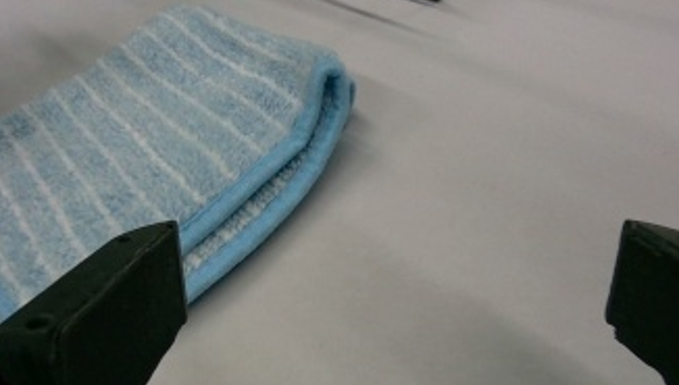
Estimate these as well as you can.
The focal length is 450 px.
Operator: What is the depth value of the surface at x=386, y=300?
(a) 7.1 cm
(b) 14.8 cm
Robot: b
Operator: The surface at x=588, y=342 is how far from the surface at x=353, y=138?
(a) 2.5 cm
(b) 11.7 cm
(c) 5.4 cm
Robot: b
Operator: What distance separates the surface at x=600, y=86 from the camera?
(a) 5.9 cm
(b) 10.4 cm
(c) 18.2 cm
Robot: c
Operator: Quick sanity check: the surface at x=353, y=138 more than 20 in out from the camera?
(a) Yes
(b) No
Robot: b
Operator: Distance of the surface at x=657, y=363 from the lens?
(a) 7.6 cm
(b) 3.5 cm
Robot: a
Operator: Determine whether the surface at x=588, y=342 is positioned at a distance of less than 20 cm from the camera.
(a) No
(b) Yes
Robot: b
